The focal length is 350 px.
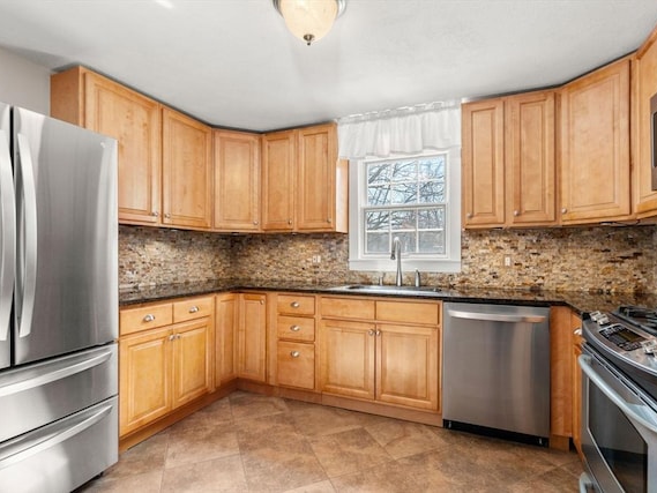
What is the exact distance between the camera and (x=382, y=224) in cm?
346

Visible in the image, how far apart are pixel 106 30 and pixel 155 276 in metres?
1.92

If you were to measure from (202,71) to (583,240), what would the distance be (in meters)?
3.04

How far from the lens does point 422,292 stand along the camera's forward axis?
2.77m

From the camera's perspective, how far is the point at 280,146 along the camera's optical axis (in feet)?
11.6

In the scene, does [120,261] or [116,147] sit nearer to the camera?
[116,147]

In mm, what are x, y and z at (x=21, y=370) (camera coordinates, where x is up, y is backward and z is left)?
(-560, -1657, 1388)

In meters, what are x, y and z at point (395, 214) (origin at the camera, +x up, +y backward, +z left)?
(0.31, -3.42, -0.66)

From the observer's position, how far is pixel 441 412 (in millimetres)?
2558

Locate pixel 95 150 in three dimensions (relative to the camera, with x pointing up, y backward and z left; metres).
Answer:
(0.52, -1.98, 1.27)

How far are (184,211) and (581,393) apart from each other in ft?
10.2

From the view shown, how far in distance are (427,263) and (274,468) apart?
1988mm

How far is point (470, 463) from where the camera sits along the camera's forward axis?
2123mm

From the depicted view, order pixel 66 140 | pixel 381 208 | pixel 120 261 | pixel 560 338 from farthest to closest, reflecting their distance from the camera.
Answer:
pixel 381 208, pixel 120 261, pixel 560 338, pixel 66 140

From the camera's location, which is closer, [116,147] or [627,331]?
[627,331]

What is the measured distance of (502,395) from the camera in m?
2.35

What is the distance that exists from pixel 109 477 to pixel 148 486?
0.93ft

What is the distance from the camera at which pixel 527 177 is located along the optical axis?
2591 mm

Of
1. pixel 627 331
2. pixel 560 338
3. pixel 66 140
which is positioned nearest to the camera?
pixel 627 331

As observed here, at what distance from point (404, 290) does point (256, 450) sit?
160cm

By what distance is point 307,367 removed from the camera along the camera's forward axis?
9.95 ft

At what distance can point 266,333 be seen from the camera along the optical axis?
10.5 feet

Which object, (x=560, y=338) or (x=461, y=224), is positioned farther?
(x=461, y=224)
